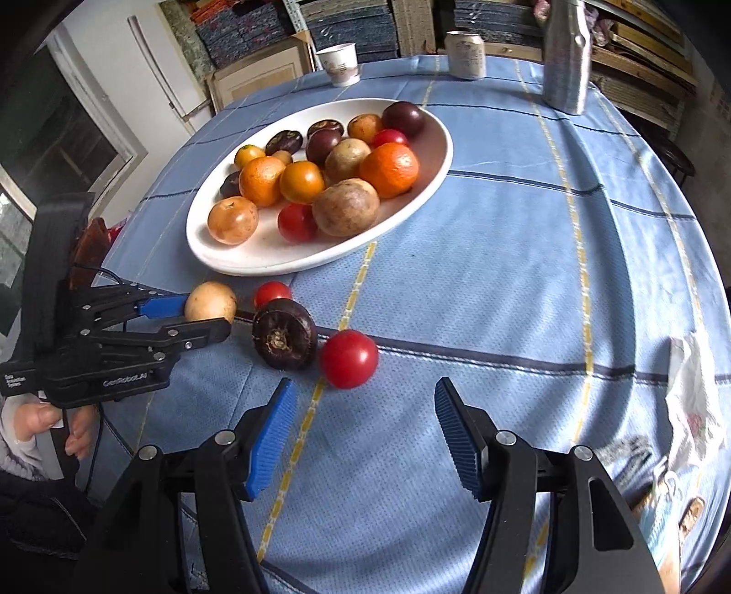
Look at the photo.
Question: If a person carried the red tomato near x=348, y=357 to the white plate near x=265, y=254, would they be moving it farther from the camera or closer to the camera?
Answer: farther

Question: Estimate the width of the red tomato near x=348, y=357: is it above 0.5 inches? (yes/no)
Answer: yes

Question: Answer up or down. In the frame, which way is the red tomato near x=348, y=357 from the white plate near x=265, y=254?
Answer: down

